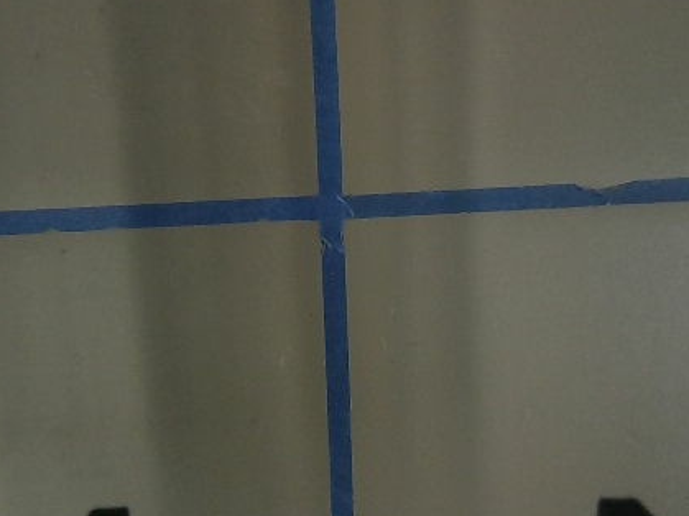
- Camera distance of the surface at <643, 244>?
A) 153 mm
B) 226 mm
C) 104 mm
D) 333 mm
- D) 333 mm
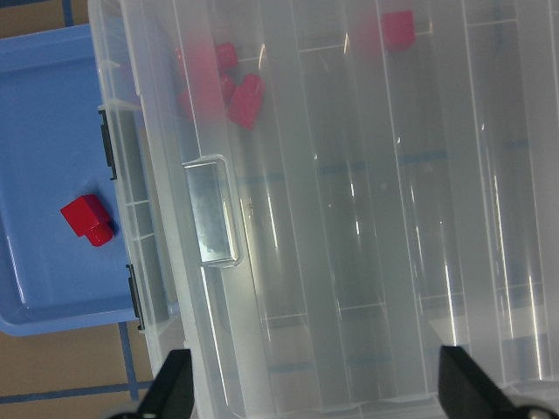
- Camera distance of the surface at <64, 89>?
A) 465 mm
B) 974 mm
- A) 465 mm
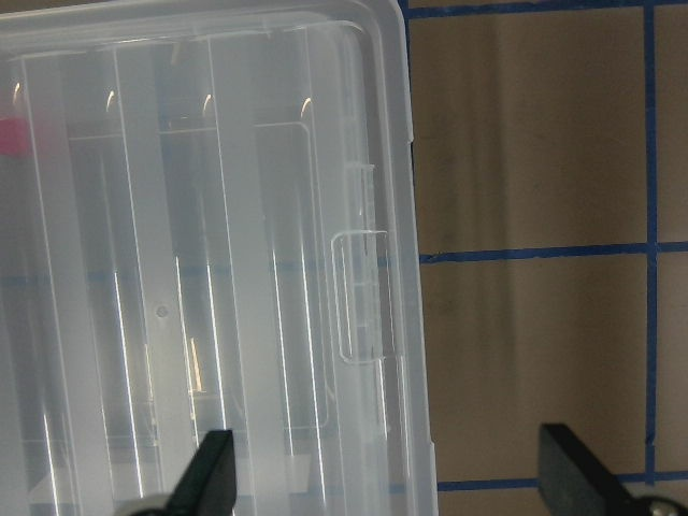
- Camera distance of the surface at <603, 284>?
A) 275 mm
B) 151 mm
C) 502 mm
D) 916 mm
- C) 502 mm
